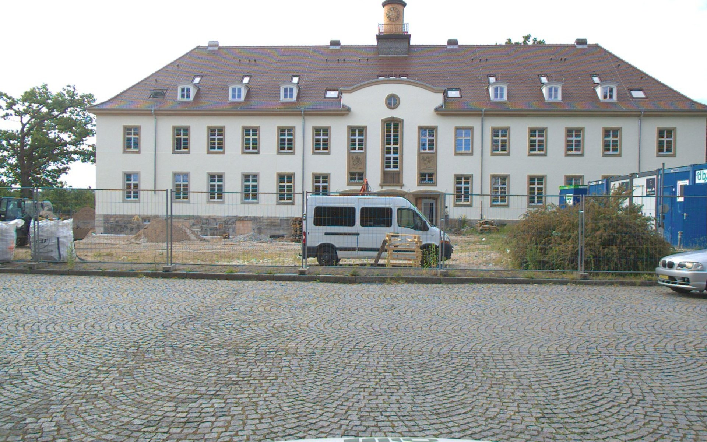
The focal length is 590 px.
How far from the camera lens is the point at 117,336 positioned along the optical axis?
7263mm

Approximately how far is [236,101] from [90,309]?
43.2 metres

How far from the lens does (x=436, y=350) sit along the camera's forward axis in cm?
698

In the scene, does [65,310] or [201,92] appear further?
[201,92]

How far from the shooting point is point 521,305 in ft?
33.3

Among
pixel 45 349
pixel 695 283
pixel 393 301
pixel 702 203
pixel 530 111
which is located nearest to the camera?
pixel 45 349

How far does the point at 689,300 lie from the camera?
10884 millimetres

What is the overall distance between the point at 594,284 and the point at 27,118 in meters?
82.8

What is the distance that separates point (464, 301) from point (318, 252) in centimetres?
1093

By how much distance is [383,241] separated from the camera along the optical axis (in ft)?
67.7

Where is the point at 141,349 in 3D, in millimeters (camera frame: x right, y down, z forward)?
(-2466, 1419, 6719)

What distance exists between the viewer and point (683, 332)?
789 cm

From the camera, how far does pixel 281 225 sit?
4969cm

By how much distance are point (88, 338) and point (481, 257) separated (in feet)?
57.8

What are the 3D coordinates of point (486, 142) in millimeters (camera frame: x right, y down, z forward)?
(10394, -5821, 48619)

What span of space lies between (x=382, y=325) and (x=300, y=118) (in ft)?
140

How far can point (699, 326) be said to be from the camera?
27.1ft

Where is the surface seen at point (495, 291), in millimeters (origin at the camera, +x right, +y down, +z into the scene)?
(2841, 1462, 12383)

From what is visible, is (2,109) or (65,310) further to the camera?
(2,109)

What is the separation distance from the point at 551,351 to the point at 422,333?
1732mm

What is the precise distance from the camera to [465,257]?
23950 millimetres

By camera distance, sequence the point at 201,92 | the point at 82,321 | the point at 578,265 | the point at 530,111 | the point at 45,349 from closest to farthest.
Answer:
1. the point at 45,349
2. the point at 82,321
3. the point at 578,265
4. the point at 530,111
5. the point at 201,92

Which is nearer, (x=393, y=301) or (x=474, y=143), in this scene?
(x=393, y=301)
